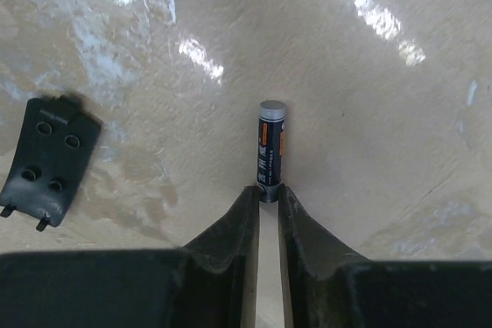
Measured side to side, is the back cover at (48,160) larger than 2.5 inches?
no
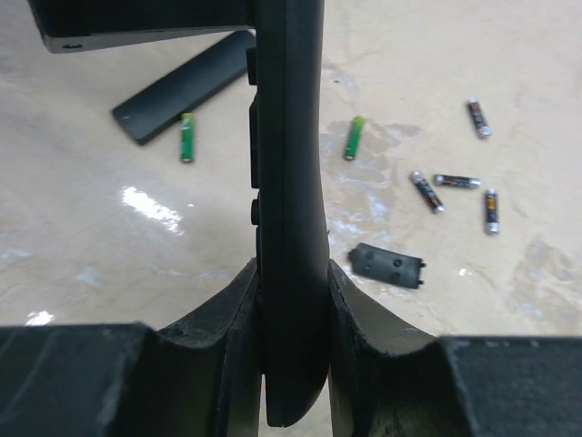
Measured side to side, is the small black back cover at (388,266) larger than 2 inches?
no
